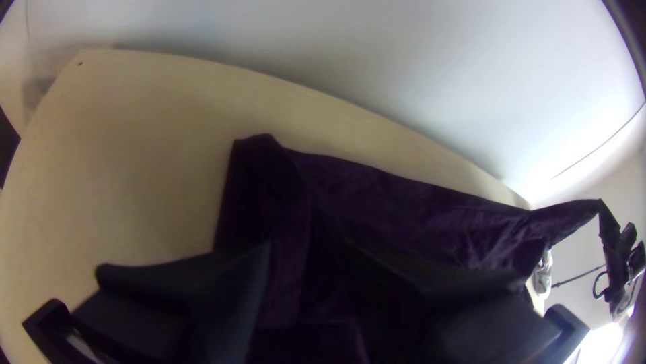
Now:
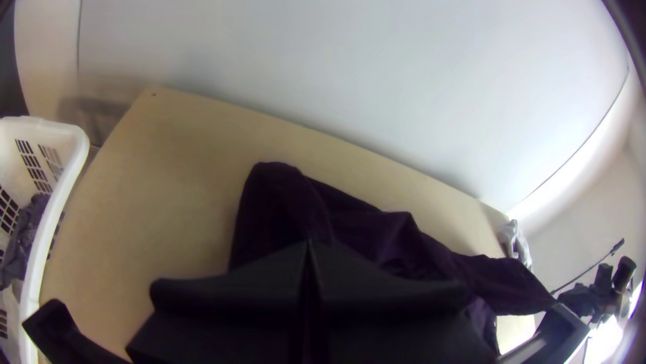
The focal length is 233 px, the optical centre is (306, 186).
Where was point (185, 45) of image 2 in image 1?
out of view
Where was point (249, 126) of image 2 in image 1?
[219, 93]
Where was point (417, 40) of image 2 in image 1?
out of view
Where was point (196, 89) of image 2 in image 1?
[156, 42]
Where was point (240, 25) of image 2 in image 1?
out of view
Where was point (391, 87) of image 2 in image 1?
[437, 40]
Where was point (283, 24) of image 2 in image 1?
out of view
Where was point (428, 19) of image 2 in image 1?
out of view
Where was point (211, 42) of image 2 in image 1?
out of view
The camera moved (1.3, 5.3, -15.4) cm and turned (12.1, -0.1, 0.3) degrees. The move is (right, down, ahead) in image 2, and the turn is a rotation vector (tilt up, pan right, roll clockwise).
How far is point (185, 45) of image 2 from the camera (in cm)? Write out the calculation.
Match in image 1: out of view, so can't triangulate
Estimated depth ≈ 36.4 cm
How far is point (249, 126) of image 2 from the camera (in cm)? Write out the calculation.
Match in image 1: (219, 93)
Lens distortion: too large to triangulate
Estimated depth ≈ 35.0 cm
